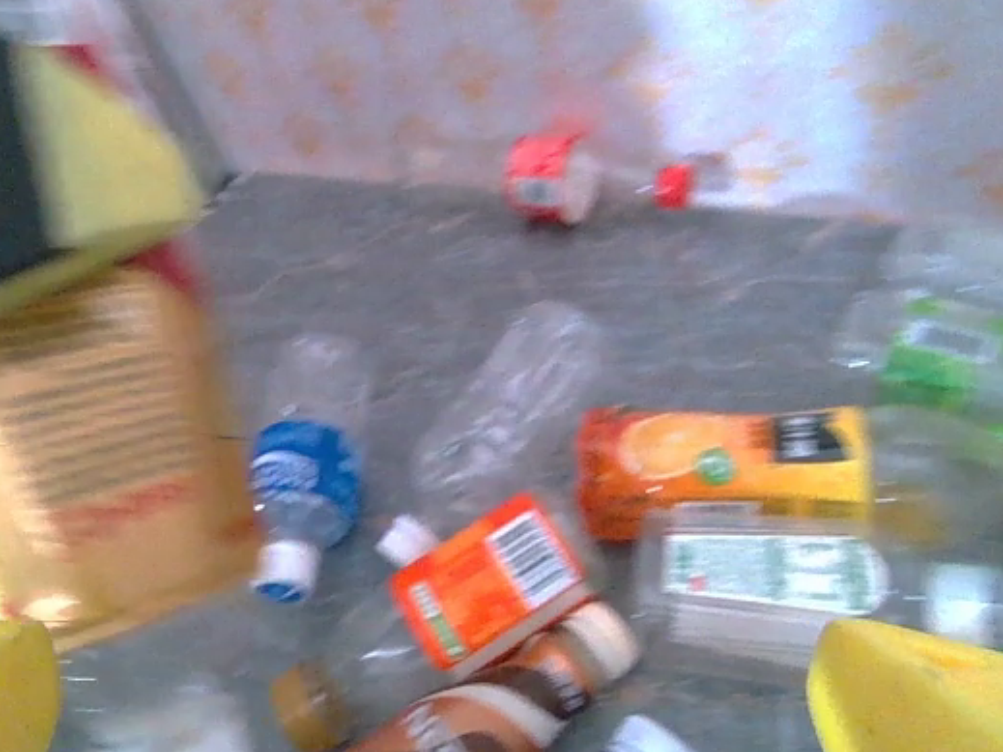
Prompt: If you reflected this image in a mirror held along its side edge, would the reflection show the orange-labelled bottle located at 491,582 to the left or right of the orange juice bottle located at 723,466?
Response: right

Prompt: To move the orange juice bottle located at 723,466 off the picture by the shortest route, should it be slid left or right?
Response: right

